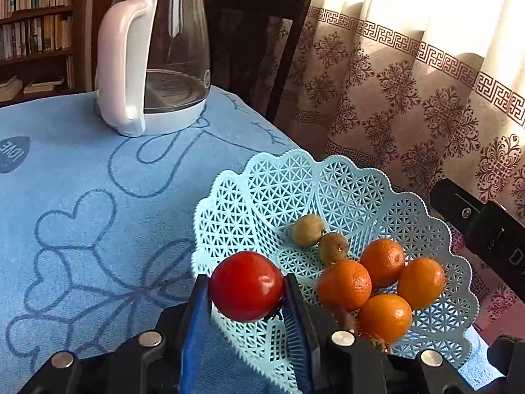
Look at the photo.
To pan the camera from the small red tomato at <244, 285> toward the brown fruit at <333, 246>, which way should it turn, left or right? Right
Listing them left to right as the camera sees them, which should I name first, the small red tomato at <244, 285> or the brown fruit at <333, 246>? The small red tomato
If a torch held at the camera lights two identical objects, which ends up lit more strongly, the small red tomato at <244, 285> or the brown fruit at <333, 246>? The small red tomato
